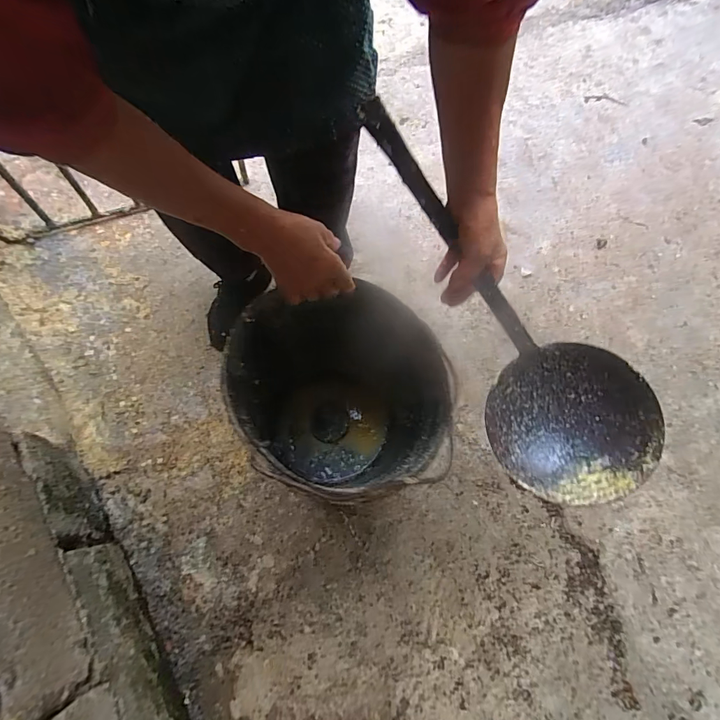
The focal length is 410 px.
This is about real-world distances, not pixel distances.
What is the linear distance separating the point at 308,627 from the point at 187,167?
2.429 ft

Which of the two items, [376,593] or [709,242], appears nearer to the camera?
[376,593]

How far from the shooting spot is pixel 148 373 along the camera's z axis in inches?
33.79

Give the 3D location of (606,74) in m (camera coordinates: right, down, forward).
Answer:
(0.673, -0.781, 1.063)

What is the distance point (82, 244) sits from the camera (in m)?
0.919

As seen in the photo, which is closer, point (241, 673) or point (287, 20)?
point (287, 20)

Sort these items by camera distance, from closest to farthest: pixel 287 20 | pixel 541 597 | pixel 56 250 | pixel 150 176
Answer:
pixel 150 176
pixel 287 20
pixel 541 597
pixel 56 250

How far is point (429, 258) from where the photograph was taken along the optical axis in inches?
39.04

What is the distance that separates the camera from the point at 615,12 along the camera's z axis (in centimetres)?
107.6

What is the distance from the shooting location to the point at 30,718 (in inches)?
16.27

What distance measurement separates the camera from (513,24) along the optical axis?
33.3 cm

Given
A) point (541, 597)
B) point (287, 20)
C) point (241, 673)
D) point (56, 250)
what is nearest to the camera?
point (287, 20)

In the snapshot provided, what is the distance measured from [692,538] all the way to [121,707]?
3.252 ft

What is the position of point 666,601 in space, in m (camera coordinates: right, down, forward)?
(0.562, 0.440, 0.754)

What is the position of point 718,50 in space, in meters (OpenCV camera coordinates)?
(0.963, -0.835, 1.041)

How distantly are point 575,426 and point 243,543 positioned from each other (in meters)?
0.606

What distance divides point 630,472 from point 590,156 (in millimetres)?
917

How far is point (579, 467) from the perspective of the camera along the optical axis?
52.0 centimetres

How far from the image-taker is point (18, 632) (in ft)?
1.484

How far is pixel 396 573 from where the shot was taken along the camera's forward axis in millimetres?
770

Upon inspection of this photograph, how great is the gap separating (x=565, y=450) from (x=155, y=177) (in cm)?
56.2

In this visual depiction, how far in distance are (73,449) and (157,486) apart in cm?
16.2

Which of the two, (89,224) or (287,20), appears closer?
(287,20)
